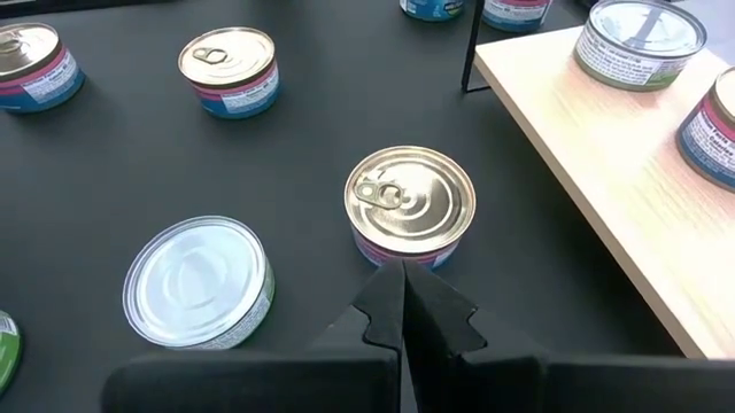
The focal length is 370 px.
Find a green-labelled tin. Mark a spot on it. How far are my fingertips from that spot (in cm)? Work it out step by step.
Where the fingertips would meet: pixel (404, 271), depth ~ 10.9 cm
Green-labelled tin: pixel (641, 39), depth ~ 28.3 cm
Forward = object depth - fingertip depth = 28.3 - 10.9 = 17.4 cm
Right of the fingertips ~ 20.0 cm
Down from the fingertips ~ -14.8 cm
Total distance = sqrt(forward**2 + right**2 + down**2) = sqrt(17.4**2 + 20.0**2 + (-14.8)**2) = 30.4 cm
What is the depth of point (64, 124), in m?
0.35
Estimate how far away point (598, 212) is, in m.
0.23
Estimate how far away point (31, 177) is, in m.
0.31
